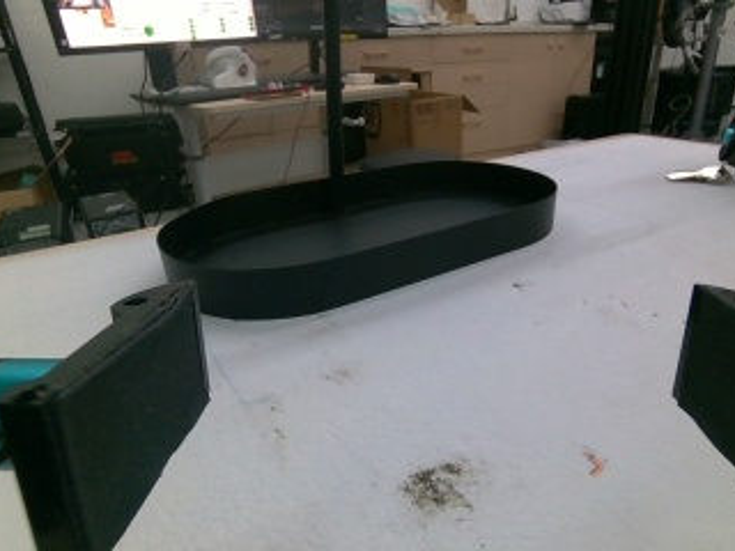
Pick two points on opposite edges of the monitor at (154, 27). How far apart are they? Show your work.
True size ≈ 59.1 cm
Opposite edges: (51, 27), (256, 27)
Size in pixels = 256 - 51 = 205 px
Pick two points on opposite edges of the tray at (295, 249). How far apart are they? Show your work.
True size ≈ 25.7 cm
Opposite edges: (166, 273), (555, 203)
Size in pixels = √((555 - 166)² + (273 - 203)²) = 395 px
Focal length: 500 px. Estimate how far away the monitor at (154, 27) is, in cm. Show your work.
Depth = focal length × true size / size in pixels = 500 × 59.1 / 205 = 144.1 cm
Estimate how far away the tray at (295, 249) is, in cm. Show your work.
Depth = focal length × true size / size in pixels = 500 × 25.7 / 395 = 32.5 cm
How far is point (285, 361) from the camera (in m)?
0.233
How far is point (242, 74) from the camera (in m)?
1.756
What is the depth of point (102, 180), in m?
2.457
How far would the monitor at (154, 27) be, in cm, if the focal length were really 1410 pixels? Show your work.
Depth = focal length × true size / size in pixels = 1410 × 59.1 / 205 = 406.5 cm
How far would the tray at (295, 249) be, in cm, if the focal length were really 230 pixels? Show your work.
Depth = focal length × true size / size in pixels = 230 × 25.7 / 395 = 15.0 cm
